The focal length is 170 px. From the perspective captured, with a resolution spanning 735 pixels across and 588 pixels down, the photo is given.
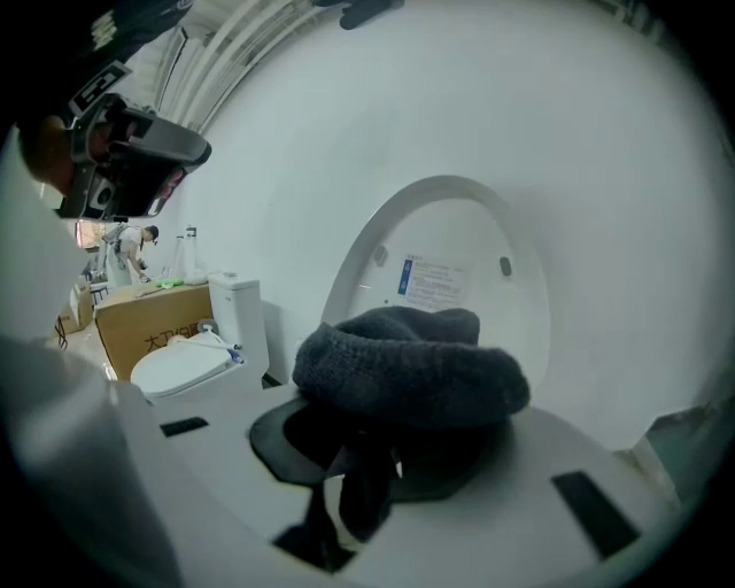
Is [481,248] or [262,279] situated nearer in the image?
[481,248]

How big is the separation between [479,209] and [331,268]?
0.423 m

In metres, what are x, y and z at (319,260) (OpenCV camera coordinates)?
(-0.168, -0.095, 0.547)

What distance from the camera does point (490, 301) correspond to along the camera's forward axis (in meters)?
0.278

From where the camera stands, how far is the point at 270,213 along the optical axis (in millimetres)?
663

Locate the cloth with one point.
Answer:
(408,369)

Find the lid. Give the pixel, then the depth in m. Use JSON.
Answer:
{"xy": [449, 270], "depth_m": 0.319}

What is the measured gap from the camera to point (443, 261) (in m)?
0.324

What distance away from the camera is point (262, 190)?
68.6 centimetres

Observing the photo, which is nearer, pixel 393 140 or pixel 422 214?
pixel 422 214

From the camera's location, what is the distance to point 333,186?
0.496m

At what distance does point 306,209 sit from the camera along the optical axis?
0.561 metres

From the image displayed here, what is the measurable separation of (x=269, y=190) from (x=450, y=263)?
817mm

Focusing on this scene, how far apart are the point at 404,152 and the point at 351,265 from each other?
0.338 meters

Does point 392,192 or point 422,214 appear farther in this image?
point 392,192

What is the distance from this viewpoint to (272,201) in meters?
0.650

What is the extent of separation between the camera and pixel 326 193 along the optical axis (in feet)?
1.677

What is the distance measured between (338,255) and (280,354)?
1.996 ft

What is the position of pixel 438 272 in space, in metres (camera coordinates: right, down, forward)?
(0.133, -0.032, 0.329)
